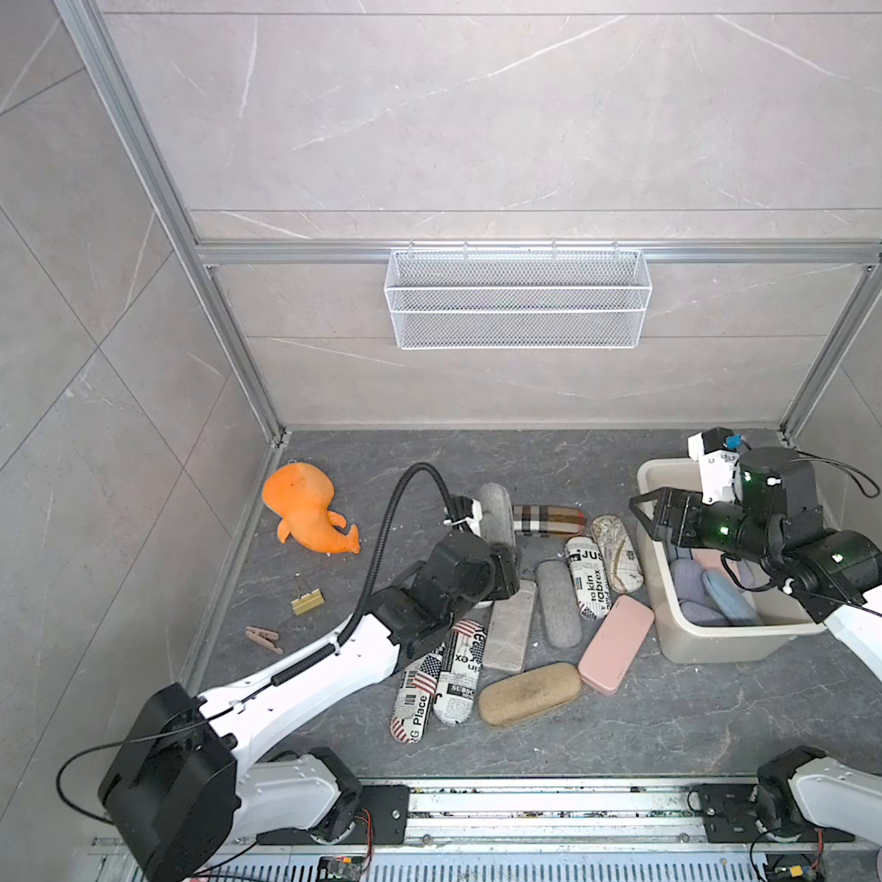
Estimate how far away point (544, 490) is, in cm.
112.3
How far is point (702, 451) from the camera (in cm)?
66.0
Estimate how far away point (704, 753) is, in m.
0.81
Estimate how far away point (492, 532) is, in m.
0.81
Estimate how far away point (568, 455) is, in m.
1.18
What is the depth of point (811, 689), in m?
0.87
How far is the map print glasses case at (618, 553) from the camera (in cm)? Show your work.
Endpoints: (605, 514), (632, 592)
True span ≈ 15.8 cm
Apparent span = √((632 − 605)² + (592 − 514)²) = 83 px
Focal length ≈ 540 px
Distance = focal length × true span / apparent span = 540 × 15.8 / 83 = 102.8 cm
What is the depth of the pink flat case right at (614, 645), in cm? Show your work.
Endpoints: (591, 691), (637, 599)
True span ≈ 17.4 cm
Apparent span = √((637 − 591)² + (691 − 599)²) = 103 px
Distance = focal length × true span / apparent span = 540 × 17.4 / 103 = 91.2 cm
